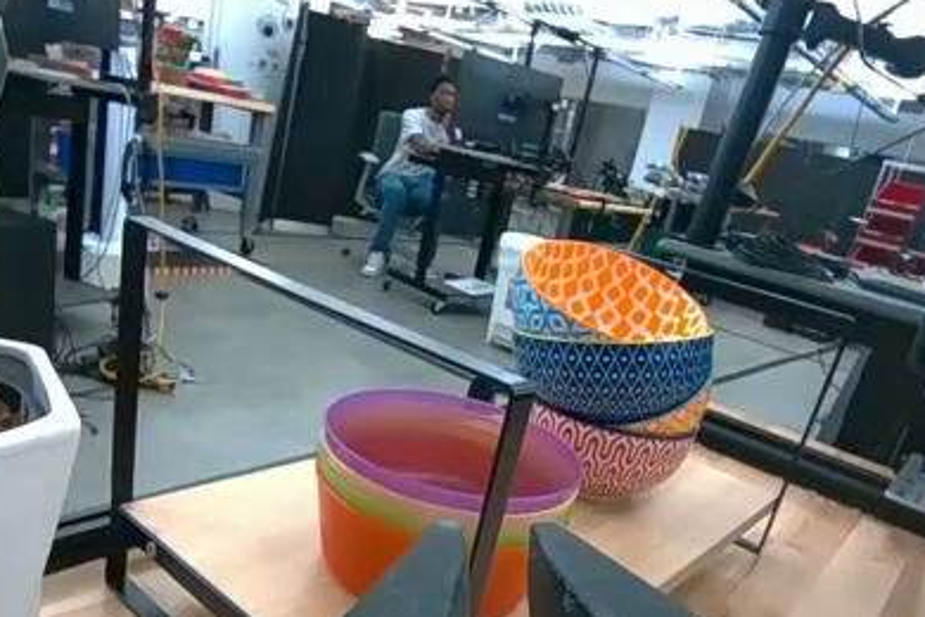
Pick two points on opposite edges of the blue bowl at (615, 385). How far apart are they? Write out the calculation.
Actual size ≈ 4.5 cm
Edge pixels: (613, 423), (614, 343)
Size in the image = √((614 − 613)² + (423 − 343)²) = 80 px
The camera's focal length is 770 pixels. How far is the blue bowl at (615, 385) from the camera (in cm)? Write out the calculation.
Depth = focal length × actual size / size in the image = 770 × 4.5 / 80 = 43.3 cm
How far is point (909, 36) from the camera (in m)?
1.084
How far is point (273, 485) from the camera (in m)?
0.427
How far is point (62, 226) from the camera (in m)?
3.290
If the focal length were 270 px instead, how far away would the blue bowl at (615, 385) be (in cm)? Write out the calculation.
Depth = focal length × actual size / size in the image = 270 × 4.5 / 80 = 15.2 cm
